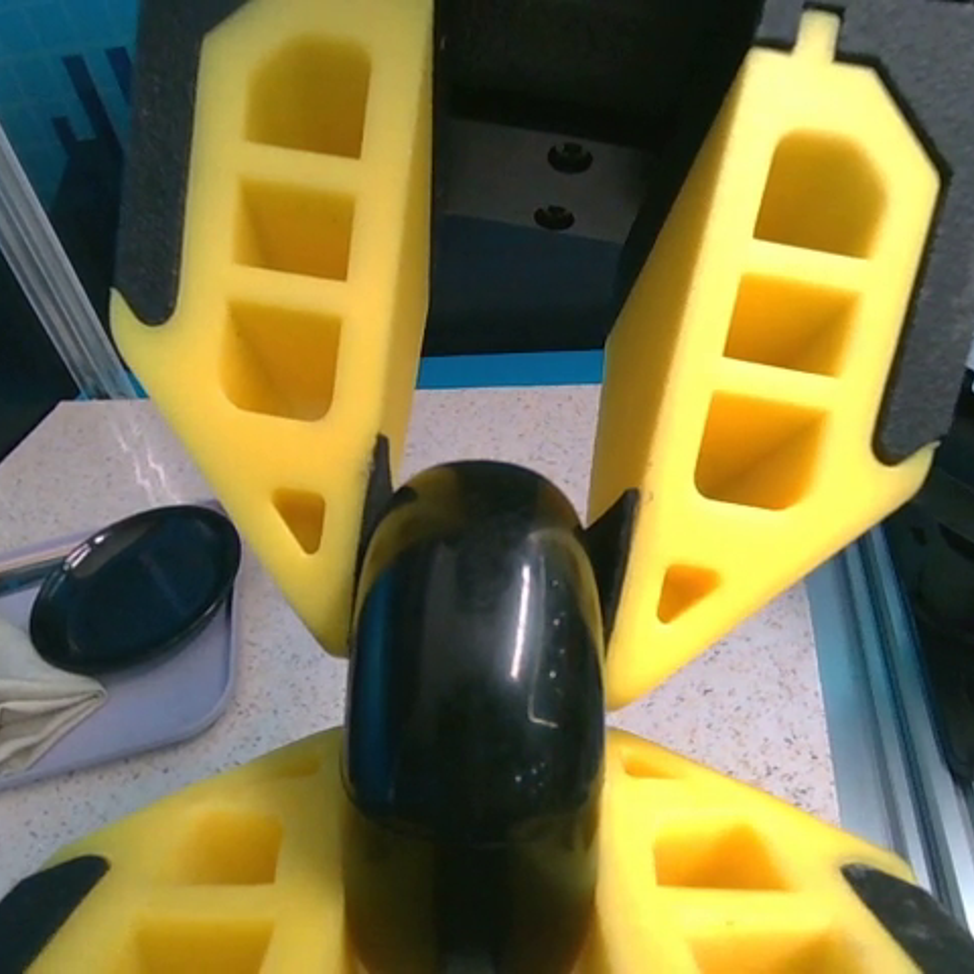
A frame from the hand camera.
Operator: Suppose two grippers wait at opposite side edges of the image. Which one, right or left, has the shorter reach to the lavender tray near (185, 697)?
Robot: left
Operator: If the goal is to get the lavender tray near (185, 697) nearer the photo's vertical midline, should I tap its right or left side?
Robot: left
